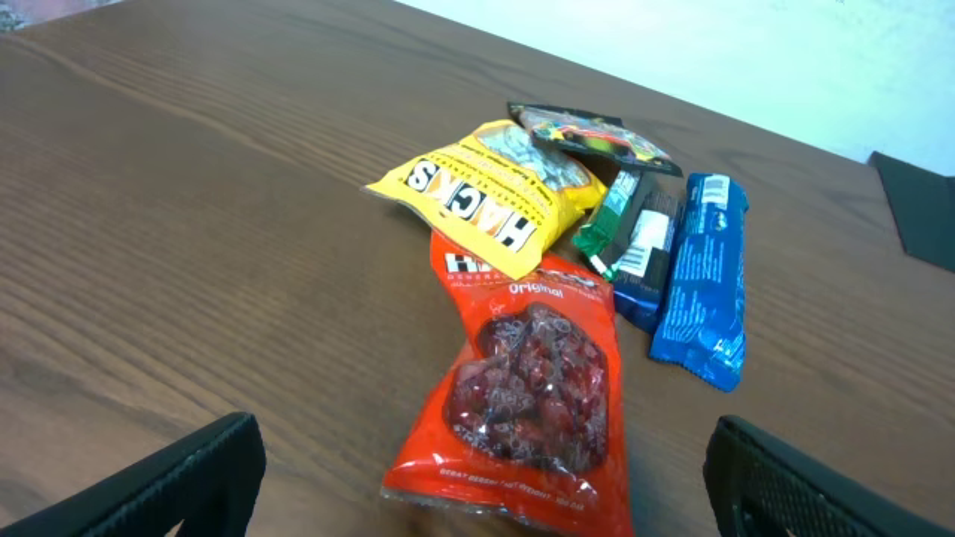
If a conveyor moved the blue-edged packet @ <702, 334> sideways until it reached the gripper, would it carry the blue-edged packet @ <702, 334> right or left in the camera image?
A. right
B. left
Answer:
B
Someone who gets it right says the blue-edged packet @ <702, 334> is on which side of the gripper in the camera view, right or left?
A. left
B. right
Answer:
B
